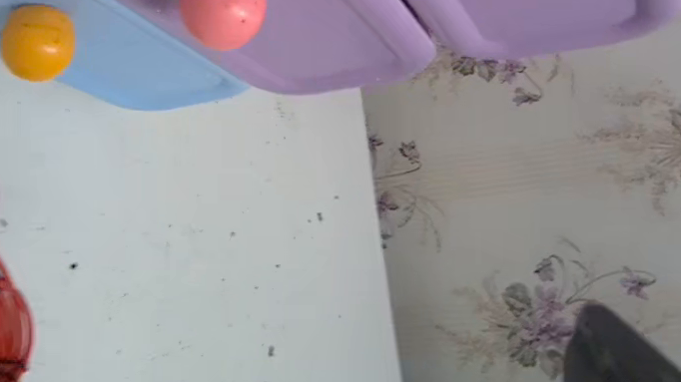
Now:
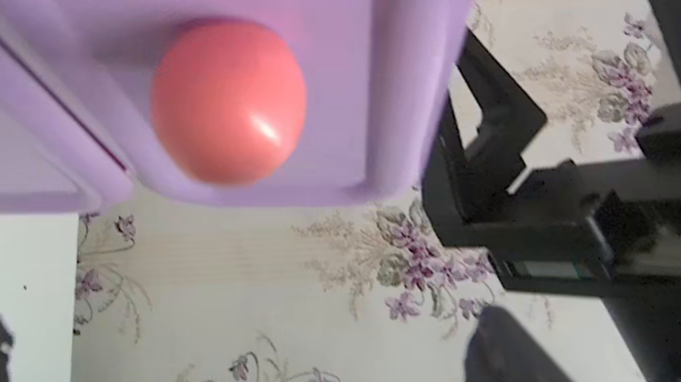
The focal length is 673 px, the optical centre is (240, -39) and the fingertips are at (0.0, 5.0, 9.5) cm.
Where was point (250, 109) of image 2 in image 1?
out of view
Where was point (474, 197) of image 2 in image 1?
out of view
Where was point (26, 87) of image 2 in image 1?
out of view
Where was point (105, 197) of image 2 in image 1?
[414, 63]
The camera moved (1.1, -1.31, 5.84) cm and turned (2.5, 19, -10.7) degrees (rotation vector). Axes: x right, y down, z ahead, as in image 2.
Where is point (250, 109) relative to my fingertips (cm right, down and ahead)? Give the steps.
Same point in image 1: out of view, so can't triangulate
Estimated depth ≈ 9.3 cm
Right of the camera = (x − centre x) × depth ÷ focal length = (250 − 240) × 9.3 ÷ 673 = 0.1 cm
Down from the camera = (y − centre y) × depth ÷ focal length = (109 − (-39)) × 9.3 ÷ 673 = 2.0 cm
From the fingertips = (right, down, depth) − fingertips = (0.1, 2.0, 9.3) − (0.0, 5.0, 9.5) = (0.1, -3.0, -0.2) cm
Would closing now pinch that exact spot? no
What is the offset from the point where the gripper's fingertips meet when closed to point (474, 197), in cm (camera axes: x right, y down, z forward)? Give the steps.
Same point in image 1: out of view, so can't triangulate
Estimated depth ≈ 26.1 cm
Right of the camera ≈ 9.1 cm
Down from the camera ≈ 8.6 cm
From the fingertips = (right, down, depth) − fingertips = (9.1, 8.6, 26.1) − (0.0, 5.0, 9.5) = (9.1, 3.6, 16.6) cm
Would closing now pinch that exact spot? no
